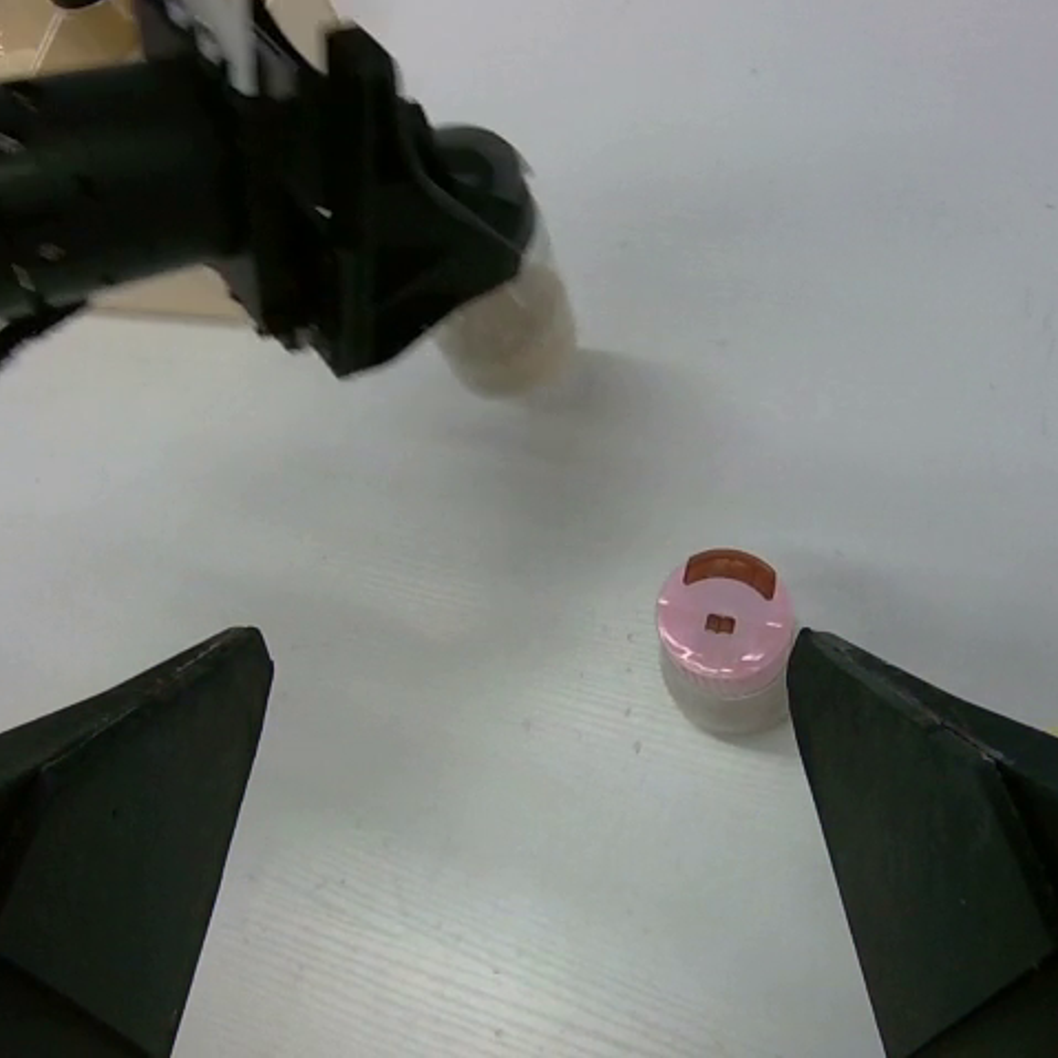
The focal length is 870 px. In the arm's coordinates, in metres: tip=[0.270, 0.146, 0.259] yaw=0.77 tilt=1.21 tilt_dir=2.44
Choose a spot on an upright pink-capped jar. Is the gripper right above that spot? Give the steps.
Upright pink-capped jar: pixel (723, 635)
Going straight down, the gripper lands at: (677, 763)
Error right in the picture ≈ 0.028 m
Error up in the picture ≈ 0.033 m
Picture right, in the arm's axes = (cos(yaw), sin(yaw)) = (cos(0.77), sin(0.77)) = (0.718, 0.696)
Picture up, in the arm's axes = (-sin(yaw), cos(yaw)) = (-0.696, 0.718)
Move = error right * picture right + error up * picture up = 0.028 * (0.718, 0.696) + 0.033 * (-0.696, 0.718) = (-0.003, 0.043) m
Goal = tip + move = (0.270, 0.146) + (-0.003, 0.043) = (0.267, 0.189) m
Distance to move = sqrt((-0.003)^2 + 0.043^2) = 0.043 m
Lined up (within 0.02 m)? 0.043 >= 0.02, so no
